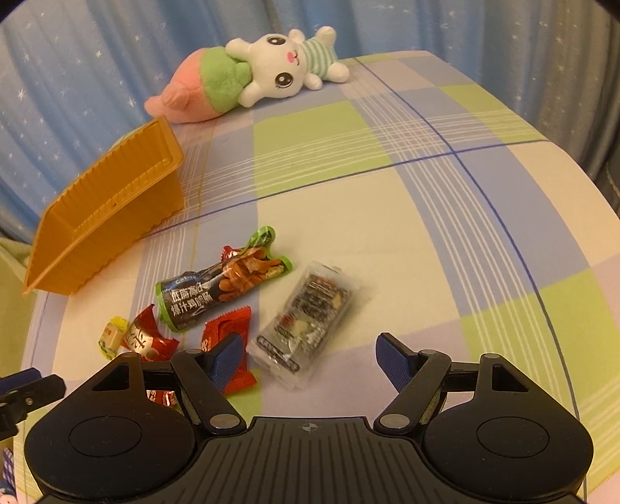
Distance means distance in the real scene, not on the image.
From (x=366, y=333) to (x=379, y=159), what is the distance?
19.3cm

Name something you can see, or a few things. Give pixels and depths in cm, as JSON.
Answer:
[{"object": "plush rabbit", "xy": [267, 74], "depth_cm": 38.4}]

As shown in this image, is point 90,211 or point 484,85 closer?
point 90,211

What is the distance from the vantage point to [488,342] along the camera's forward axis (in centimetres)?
17.1

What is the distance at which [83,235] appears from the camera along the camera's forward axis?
23.9cm

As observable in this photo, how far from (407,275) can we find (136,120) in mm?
783

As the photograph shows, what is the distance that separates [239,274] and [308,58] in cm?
39.7

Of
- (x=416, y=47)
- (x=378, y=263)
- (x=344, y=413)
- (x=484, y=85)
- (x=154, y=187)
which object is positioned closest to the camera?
(x=344, y=413)

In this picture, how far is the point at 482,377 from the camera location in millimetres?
69

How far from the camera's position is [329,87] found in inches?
16.84

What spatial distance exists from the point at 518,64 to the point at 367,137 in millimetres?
658

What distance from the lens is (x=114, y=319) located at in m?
0.254

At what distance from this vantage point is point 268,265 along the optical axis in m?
0.231

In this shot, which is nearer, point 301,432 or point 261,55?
point 301,432

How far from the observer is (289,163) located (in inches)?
12.78

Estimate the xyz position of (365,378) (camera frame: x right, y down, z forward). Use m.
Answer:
(0.037, 0.074, 0.182)

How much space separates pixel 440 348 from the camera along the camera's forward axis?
0.179m

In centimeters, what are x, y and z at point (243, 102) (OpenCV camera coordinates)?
(-11.0, -27.7, 42.1)
